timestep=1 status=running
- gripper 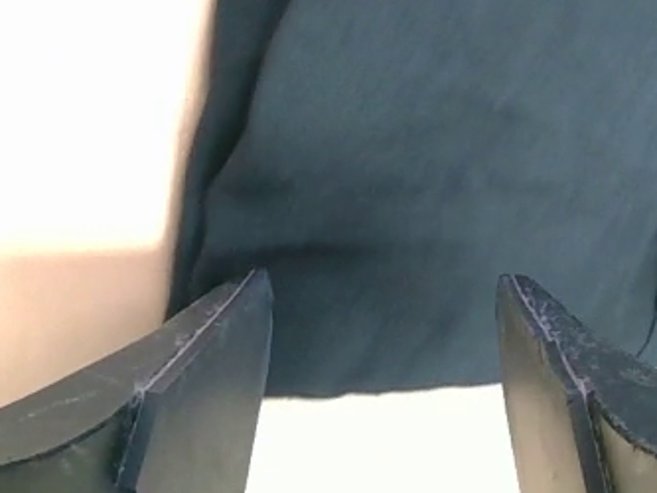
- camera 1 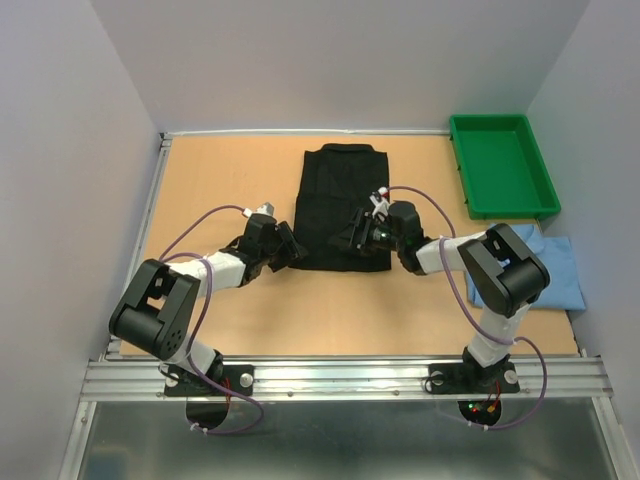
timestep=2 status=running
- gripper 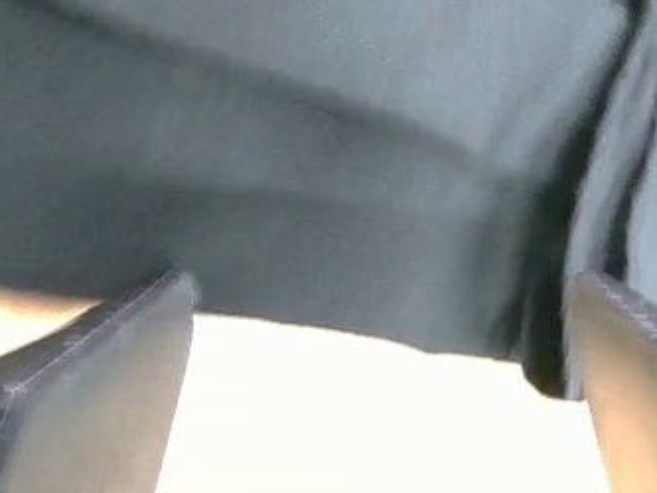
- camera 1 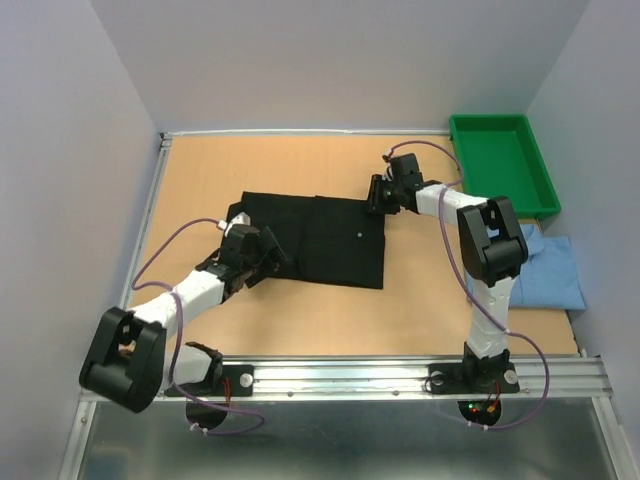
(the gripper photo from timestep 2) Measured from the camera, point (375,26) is 15.1 centimetres away.
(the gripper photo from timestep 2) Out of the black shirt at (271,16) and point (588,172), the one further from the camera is point (588,172).
